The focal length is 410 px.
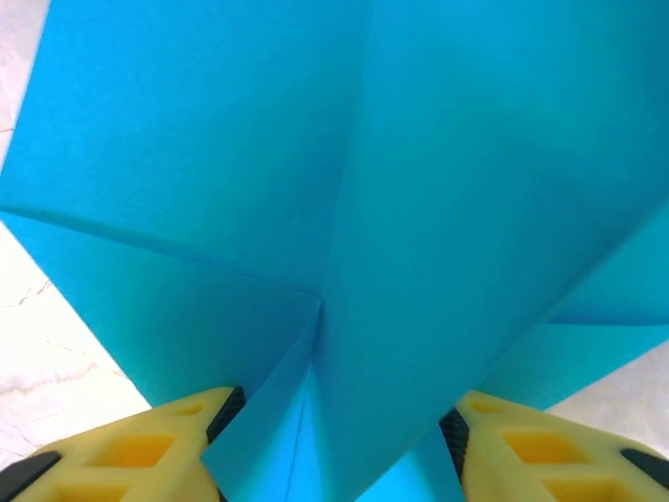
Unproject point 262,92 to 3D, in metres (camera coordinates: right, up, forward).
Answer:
(-0.012, 0.029, 0.074)

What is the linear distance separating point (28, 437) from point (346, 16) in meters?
0.168

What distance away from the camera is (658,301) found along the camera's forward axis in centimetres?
8.0

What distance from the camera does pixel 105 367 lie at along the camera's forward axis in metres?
0.122

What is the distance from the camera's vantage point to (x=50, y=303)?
4.63 inches

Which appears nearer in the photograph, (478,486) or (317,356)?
(478,486)

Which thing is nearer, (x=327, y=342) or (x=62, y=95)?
(x=62, y=95)

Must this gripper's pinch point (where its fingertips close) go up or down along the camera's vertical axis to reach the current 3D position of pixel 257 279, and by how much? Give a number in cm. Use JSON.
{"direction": "up", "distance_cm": 2.9}

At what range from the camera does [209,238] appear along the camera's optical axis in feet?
0.263

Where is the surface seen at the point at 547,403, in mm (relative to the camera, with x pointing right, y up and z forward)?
(48, -34, 91)

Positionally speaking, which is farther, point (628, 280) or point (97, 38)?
point (628, 280)

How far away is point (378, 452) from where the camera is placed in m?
0.071

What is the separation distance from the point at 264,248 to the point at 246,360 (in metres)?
0.025

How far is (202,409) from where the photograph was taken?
0.078m

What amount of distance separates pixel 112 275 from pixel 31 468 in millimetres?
32

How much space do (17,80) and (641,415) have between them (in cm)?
16.0

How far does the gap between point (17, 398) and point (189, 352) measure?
3.71 inches

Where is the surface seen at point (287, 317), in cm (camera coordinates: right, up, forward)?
(-0.9, -1.4, 8.7)

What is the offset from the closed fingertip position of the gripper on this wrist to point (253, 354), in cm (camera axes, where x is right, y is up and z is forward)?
(-1.8, 1.3, -0.5)

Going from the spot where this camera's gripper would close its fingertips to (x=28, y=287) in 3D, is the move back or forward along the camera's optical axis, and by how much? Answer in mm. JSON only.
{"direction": "forward", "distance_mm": 25}

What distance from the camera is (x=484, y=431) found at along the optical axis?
0.068m

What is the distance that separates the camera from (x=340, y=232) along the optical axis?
0.083 meters

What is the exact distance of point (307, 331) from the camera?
0.292 ft

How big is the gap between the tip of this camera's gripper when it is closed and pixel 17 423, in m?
0.122

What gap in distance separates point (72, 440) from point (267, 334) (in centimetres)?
3.8
